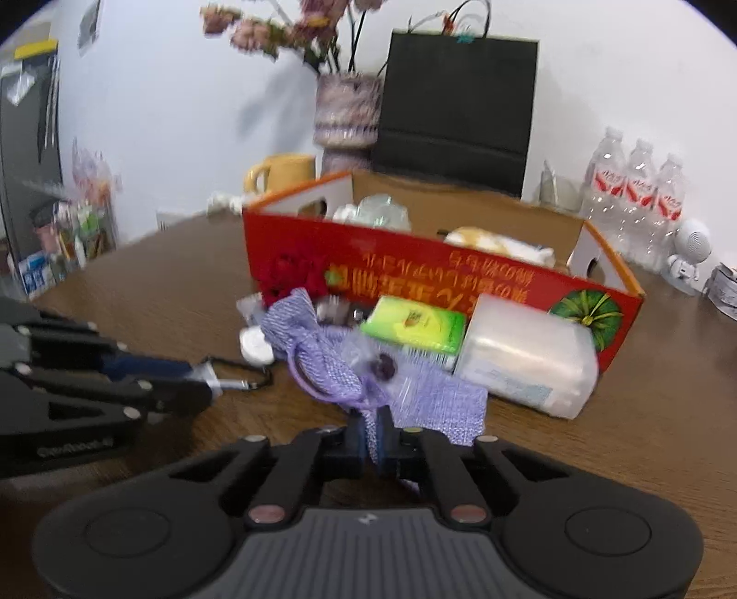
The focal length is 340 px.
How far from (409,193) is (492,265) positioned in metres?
0.258

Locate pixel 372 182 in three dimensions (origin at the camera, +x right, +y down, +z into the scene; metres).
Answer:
(0.003, -0.206, 0.441)

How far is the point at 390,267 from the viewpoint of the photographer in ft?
0.817

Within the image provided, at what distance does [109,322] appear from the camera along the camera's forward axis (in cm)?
24.7

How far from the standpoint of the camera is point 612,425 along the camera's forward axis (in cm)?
18.4

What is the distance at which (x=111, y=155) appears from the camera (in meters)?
1.106

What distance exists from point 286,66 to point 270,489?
2.904ft

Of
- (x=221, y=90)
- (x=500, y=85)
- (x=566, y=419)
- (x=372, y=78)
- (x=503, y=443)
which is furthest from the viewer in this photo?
(x=221, y=90)

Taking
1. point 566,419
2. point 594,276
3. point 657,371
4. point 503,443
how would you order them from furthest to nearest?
1. point 594,276
2. point 657,371
3. point 566,419
4. point 503,443

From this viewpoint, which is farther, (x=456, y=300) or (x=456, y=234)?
(x=456, y=234)

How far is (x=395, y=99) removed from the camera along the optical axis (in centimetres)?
47.7

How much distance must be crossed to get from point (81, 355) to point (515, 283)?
27.4cm

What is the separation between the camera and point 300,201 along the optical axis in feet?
1.135

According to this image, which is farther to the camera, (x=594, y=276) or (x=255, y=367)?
(x=594, y=276)

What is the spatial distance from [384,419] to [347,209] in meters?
0.336

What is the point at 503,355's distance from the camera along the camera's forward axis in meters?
0.186

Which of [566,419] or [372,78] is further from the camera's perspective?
[372,78]

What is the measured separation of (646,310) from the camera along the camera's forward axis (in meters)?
0.331

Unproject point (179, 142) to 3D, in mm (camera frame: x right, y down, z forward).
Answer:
(-632, -629, 884)

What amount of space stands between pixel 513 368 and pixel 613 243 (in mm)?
505

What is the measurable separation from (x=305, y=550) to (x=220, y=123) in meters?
1.053

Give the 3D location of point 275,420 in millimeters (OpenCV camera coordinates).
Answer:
(-53, 50, 182)

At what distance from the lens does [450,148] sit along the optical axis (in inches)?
18.99
